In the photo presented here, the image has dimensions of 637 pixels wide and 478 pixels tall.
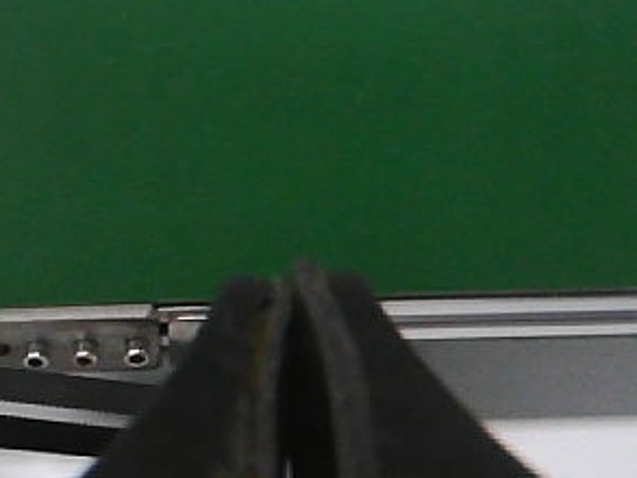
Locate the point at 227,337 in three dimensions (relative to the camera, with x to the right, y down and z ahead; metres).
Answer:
(-0.009, 0.009, 0.102)

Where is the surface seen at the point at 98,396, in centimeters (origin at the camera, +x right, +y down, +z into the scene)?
(-6.2, 4.4, 30.8)

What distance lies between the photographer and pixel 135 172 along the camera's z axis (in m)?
0.344

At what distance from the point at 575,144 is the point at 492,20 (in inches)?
2.59

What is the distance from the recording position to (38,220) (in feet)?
1.080

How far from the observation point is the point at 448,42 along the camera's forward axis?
0.389 metres

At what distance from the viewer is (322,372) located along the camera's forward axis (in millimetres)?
98

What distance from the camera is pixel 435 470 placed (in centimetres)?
8.0

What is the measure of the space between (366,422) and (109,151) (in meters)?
0.276

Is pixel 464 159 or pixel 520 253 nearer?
pixel 520 253

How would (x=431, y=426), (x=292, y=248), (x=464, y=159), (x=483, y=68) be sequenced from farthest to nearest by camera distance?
(x=483, y=68), (x=464, y=159), (x=292, y=248), (x=431, y=426)

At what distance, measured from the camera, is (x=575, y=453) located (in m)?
0.370

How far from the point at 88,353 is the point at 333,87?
4.99 inches

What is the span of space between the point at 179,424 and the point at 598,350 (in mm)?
322

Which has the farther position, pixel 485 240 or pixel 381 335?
pixel 485 240

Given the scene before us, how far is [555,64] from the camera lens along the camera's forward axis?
38.4 centimetres

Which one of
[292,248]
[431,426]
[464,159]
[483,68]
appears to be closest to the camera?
[431,426]

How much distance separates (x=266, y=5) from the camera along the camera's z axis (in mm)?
398

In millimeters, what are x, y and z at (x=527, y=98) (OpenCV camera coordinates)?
(73, -49, 373)

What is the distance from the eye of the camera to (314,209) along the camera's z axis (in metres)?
0.338

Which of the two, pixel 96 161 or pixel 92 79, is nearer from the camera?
pixel 96 161

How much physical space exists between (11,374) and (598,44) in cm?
23.6

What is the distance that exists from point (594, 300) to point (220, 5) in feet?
0.573
